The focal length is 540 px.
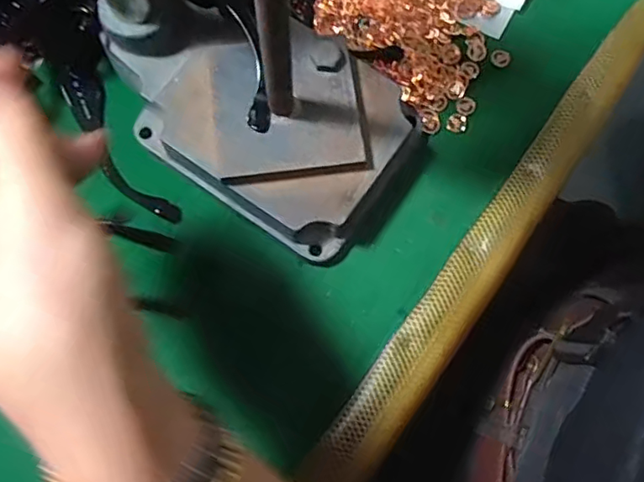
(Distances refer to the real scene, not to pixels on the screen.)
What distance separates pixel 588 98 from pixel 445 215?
12.9 centimetres

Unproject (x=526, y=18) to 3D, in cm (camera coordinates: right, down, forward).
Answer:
(13.6, -14.9, 36.0)

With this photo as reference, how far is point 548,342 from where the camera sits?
386 mm

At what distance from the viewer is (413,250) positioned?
0.321 metres

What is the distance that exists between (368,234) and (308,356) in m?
0.079

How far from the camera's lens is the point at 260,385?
29.2 cm

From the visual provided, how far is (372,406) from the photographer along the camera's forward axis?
297mm

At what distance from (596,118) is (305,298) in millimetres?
223

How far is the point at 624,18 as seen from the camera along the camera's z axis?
0.365 metres

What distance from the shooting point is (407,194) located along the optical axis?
32.7 centimetres

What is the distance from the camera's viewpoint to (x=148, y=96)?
31.1 centimetres

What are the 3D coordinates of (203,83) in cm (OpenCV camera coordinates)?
(-6.7, -8.8, 30.2)

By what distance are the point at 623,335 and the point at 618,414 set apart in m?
0.055

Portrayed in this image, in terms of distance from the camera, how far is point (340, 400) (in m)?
0.296

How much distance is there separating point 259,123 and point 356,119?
0.174 ft

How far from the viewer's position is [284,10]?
0.720 ft

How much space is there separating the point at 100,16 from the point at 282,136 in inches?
4.93

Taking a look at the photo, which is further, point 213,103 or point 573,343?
point 573,343

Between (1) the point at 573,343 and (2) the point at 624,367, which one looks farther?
(1) the point at 573,343

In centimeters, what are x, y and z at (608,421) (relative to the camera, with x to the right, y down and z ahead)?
(16.5, 10.4, 31.1)

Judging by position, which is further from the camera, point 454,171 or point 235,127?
point 454,171
